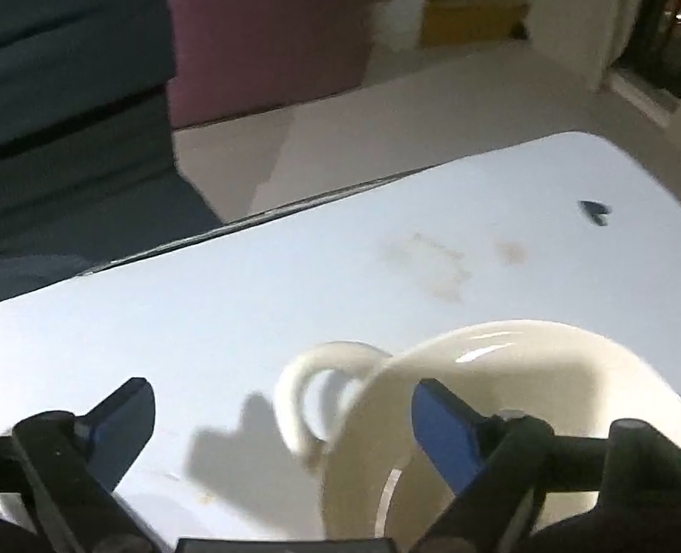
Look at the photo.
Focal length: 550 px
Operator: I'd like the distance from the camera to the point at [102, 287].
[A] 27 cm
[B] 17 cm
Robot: A
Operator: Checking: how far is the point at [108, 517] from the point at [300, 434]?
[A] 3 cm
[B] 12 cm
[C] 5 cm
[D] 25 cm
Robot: B
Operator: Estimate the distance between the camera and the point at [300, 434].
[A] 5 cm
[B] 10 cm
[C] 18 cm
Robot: C
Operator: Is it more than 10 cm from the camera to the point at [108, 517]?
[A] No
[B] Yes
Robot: A
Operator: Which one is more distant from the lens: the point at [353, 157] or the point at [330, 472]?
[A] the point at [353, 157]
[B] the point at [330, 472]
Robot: A
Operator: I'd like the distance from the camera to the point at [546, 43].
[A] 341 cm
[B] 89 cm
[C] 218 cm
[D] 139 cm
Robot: C
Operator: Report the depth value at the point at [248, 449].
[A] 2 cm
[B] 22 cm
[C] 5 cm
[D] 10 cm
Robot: B
